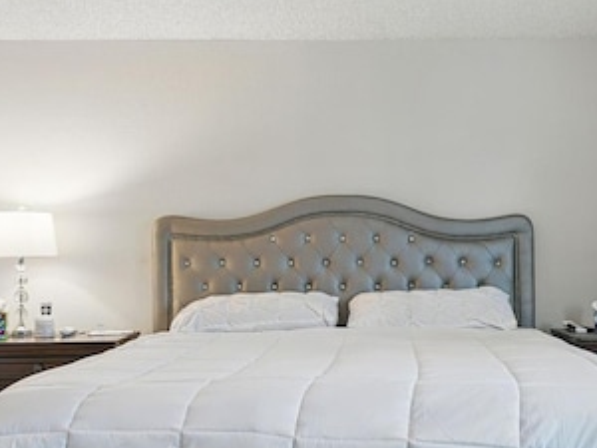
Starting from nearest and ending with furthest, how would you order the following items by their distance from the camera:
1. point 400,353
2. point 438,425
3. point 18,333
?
point 438,425 → point 400,353 → point 18,333

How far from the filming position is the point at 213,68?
176 inches

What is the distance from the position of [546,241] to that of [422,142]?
89cm

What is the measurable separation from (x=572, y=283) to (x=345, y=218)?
4.32 feet

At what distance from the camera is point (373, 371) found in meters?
2.22

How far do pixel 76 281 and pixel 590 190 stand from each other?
2915 millimetres

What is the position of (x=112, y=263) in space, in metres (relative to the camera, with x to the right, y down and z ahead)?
(-1.03, 0.23, 4.42)

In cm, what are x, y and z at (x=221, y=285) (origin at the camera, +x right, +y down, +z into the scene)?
(-41, 34, 427)

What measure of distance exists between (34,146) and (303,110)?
151 centimetres

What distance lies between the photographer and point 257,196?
4.40 metres

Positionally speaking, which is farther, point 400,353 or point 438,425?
point 400,353

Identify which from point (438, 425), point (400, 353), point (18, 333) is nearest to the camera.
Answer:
point (438, 425)

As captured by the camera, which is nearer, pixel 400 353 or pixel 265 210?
pixel 400 353

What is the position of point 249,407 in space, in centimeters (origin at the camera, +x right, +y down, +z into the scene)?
(-12, 46, 193)

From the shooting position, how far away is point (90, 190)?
14.6 ft

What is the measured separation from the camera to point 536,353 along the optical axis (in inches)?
103

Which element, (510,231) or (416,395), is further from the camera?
(510,231)

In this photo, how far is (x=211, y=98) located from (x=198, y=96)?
8 cm

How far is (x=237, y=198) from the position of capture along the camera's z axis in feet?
14.5

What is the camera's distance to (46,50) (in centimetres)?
452

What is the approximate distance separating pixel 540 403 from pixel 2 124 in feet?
11.8

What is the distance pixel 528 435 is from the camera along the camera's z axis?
182 cm

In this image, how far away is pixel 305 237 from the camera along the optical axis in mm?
4279
